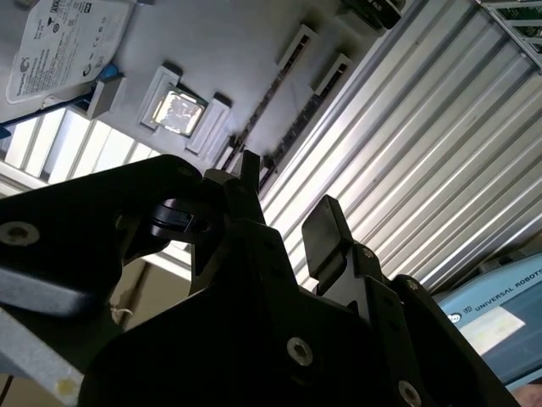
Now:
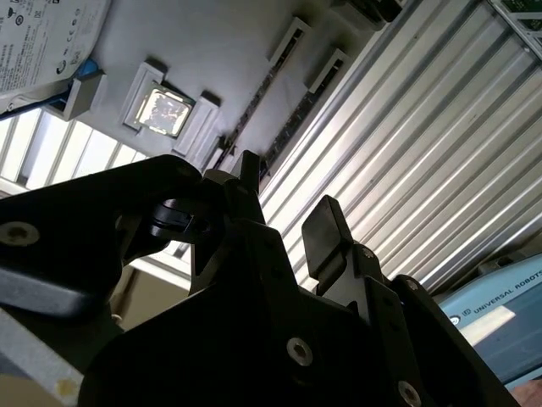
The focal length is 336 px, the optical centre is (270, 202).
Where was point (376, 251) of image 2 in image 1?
[377, 250]
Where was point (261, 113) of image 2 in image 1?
[269, 114]
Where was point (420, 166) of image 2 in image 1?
[422, 166]
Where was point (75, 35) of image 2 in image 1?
[101, 41]
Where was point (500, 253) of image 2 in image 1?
[501, 252]
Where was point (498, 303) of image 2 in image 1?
[499, 301]
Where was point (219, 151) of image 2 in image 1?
[230, 149]
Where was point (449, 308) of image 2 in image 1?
[450, 305]
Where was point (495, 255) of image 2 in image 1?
[496, 254]
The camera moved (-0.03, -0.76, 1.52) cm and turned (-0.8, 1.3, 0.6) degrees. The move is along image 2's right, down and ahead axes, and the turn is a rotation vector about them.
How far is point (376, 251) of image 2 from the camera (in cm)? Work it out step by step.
Match in image 1: (377, 250)
Lens distortion: small
With the camera's turn undone = (377, 250) rotated by (0.8, -1.3, -0.6) degrees = (369, 244)
Disparity in x = 369 − 376 = -7 px, too small to triangulate
Depth ≈ 36.3 cm
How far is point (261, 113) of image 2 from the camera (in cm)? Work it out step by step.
Match in image 1: (269, 114)
Lens distortion: small
With the camera's turn undone = (269, 114) rotated by (0.8, -1.3, -0.6) degrees = (260, 109)
Disparity in y = 109 − 113 = -4 px, too small to triangulate
Depth ≈ 27.5 cm
